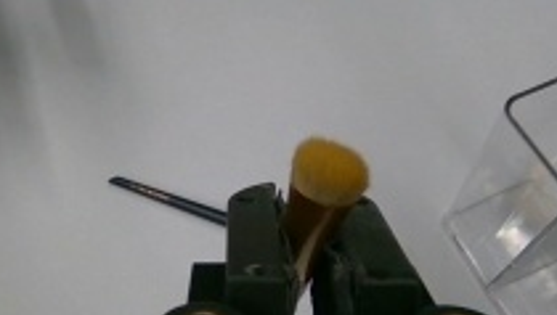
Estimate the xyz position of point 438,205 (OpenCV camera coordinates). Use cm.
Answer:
(8.3, 2.5, 30.7)

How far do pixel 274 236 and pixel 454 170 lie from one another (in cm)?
24.7

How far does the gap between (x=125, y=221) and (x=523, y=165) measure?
195 mm

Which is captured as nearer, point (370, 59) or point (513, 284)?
point (513, 284)

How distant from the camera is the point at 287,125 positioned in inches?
13.10

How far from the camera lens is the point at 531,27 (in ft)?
1.195

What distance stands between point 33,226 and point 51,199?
0.058 ft

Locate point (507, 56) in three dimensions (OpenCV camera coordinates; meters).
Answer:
(0.135, -0.059, 0.354)

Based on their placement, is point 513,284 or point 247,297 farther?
point 513,284

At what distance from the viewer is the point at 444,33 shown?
364mm

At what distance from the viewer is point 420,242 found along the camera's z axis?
29.6 cm

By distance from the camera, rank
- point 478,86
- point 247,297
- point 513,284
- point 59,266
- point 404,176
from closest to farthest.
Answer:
point 247,297 → point 513,284 → point 59,266 → point 404,176 → point 478,86

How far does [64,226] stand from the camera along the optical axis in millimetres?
304

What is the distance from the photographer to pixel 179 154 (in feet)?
1.066

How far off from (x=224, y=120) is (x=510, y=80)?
16.7cm

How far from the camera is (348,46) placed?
1.184ft

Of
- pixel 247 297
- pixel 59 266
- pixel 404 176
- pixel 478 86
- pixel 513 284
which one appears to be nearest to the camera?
pixel 247 297

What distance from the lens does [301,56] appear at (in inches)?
14.06

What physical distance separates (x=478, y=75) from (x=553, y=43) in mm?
52

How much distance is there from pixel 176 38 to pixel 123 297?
0.170 m

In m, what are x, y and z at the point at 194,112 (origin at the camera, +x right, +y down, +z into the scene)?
(-0.050, -0.026, 0.339)

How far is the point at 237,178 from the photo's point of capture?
0.316 metres

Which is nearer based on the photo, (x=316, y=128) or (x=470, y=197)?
(x=470, y=197)
